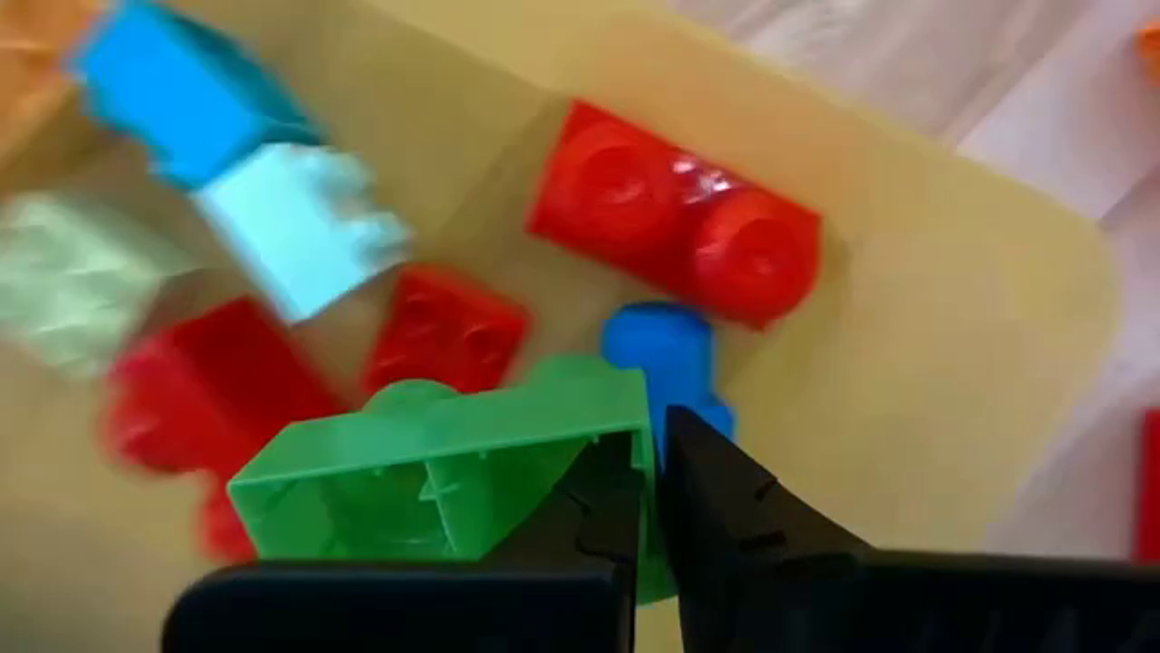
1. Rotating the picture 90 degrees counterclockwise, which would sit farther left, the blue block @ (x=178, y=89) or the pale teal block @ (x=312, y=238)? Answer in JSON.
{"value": "the blue block"}
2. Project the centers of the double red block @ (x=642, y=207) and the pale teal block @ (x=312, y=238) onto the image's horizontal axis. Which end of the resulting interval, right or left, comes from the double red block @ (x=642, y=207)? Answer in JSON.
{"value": "right"}
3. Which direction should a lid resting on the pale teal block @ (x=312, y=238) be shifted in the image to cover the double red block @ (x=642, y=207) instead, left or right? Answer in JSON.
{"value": "right"}
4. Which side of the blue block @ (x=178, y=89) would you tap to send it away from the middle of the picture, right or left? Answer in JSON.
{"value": "right"}
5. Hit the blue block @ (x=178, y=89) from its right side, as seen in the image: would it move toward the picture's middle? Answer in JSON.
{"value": "no"}
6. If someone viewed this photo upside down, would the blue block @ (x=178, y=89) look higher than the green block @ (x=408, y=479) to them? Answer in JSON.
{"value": "no"}
